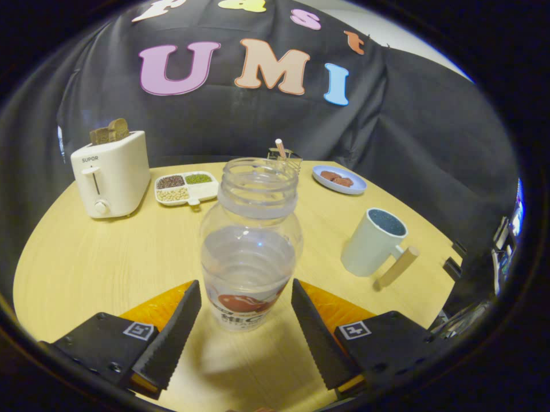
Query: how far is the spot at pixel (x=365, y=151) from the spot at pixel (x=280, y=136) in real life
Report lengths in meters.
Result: Around 0.618 m.
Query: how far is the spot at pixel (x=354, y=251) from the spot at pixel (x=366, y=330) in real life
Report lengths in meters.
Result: Around 0.222 m.
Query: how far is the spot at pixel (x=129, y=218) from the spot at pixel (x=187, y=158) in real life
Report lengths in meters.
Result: Around 0.466 m.
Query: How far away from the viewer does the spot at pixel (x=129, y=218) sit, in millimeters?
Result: Its depth is about 282 mm.
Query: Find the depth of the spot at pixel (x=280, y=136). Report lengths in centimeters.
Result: Depth: 79.5 cm.
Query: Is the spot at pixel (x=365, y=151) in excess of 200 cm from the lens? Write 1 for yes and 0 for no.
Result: 0
